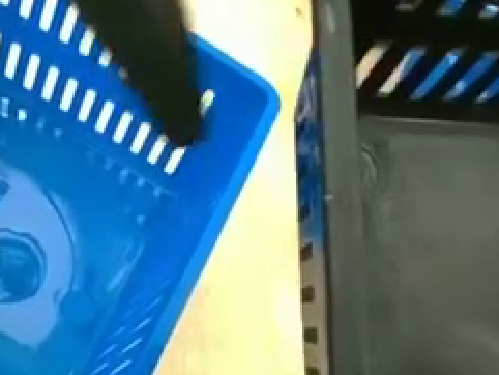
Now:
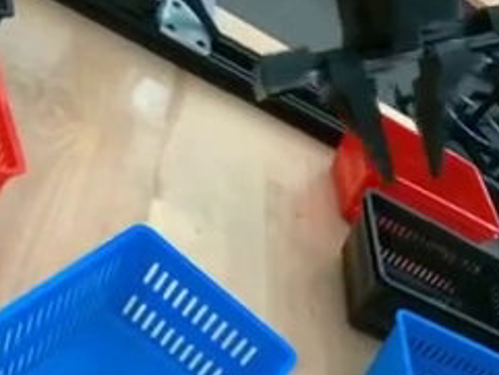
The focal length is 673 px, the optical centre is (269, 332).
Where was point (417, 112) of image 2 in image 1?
out of view
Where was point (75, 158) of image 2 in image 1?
out of view
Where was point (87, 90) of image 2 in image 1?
out of view
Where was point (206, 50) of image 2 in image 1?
out of view
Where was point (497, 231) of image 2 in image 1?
out of view
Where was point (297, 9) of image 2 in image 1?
out of view
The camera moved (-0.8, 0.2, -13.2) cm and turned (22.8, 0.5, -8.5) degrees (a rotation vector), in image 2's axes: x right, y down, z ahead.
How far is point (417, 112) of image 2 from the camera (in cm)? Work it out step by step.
Same point in image 1: out of view, so can't triangulate
Depth ≈ 44.3 cm
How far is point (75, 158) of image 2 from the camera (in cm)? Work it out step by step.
Same point in image 1: out of view, so can't triangulate
Depth ≈ 45.6 cm
